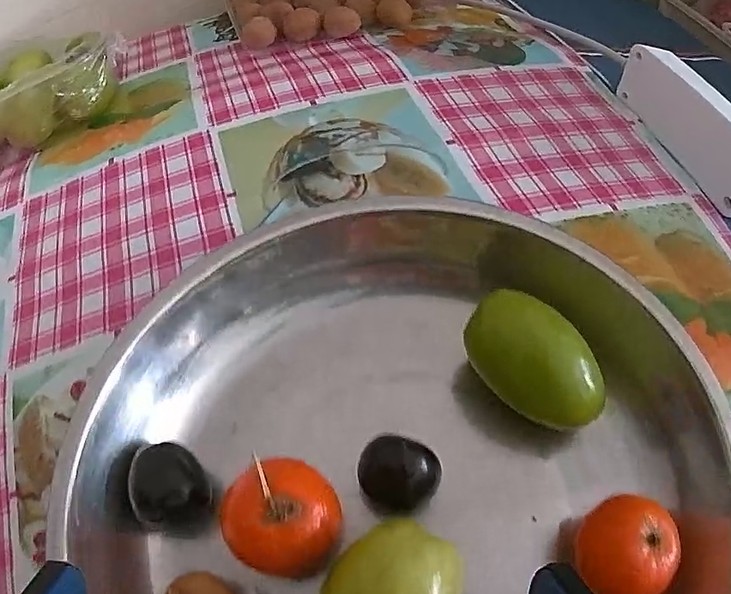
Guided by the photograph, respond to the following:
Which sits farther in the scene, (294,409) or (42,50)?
(42,50)

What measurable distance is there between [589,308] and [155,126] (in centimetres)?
25.8

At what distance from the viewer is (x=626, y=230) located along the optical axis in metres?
0.237

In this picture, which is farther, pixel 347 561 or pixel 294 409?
pixel 294 409

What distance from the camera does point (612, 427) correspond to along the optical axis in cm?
17.6

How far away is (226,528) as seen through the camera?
5.37 inches

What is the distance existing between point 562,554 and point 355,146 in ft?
0.700

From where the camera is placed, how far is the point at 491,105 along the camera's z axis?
294 millimetres

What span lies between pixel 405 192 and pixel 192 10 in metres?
0.297

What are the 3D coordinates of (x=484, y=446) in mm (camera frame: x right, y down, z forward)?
(43, 51, 177)

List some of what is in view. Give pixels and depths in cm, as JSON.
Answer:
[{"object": "white power strip", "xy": [702, 127], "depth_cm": 24.7}, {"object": "round metal tray", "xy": [221, 307], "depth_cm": 19.1}]

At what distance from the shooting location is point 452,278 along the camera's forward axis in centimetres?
20.7

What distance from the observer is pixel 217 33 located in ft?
1.242

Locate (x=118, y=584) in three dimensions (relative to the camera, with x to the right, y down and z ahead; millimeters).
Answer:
(-79, 90, 136)

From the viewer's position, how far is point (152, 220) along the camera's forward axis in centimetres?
24.9

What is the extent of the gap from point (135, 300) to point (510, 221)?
16.2 cm

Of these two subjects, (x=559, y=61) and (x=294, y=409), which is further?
(x=559, y=61)

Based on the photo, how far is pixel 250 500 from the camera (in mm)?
137
